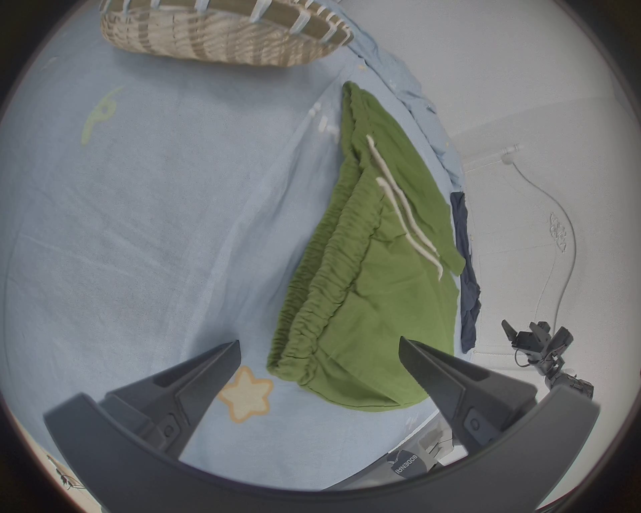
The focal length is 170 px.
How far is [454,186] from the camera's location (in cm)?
72.8

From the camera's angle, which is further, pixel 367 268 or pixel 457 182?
pixel 457 182

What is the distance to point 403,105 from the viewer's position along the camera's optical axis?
0.436 m

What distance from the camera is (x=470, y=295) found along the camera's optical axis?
1.587 feet

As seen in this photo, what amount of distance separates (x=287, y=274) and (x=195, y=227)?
0.063m

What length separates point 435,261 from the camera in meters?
0.219

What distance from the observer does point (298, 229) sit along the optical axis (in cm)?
12.4

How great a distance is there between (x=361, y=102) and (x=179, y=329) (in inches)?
11.82

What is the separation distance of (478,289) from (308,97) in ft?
2.645

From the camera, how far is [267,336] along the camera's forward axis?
9.9 centimetres

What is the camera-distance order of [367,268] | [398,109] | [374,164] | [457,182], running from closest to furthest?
1. [367,268]
2. [374,164]
3. [398,109]
4. [457,182]

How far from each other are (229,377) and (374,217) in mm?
140

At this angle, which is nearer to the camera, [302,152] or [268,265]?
[268,265]

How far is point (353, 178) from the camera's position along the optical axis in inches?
5.30

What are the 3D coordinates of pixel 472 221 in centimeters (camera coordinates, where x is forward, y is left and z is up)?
(86.7, -96.7, 22.2)

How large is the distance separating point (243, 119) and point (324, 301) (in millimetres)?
145

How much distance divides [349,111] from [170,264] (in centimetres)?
23.7

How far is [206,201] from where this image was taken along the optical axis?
0.283ft

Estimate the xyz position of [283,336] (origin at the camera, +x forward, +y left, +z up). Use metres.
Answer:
(0.096, 0.022, -0.047)

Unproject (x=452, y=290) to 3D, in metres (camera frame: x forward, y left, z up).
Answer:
(0.363, -0.329, -0.083)

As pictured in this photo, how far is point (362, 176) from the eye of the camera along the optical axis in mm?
131

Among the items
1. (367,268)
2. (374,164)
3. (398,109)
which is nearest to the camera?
(367,268)
